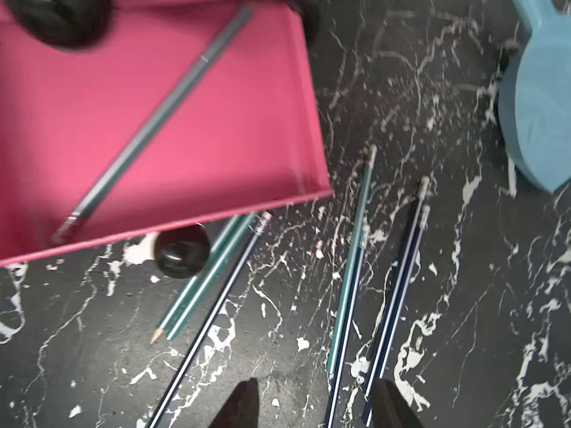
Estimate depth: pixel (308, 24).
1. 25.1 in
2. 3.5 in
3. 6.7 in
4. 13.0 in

3

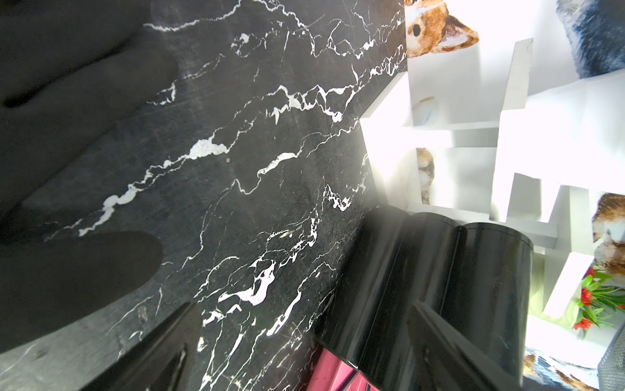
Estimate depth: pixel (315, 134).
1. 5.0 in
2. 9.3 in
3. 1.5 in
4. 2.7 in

2

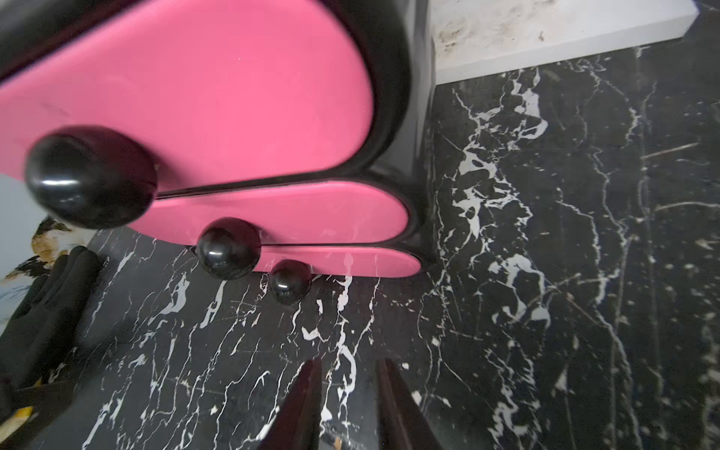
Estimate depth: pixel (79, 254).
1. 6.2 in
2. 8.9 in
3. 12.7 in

3

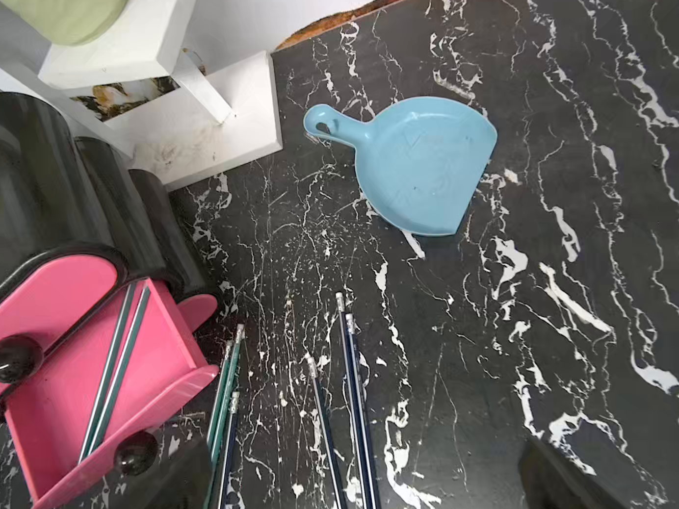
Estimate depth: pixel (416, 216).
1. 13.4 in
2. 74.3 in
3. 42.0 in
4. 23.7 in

1

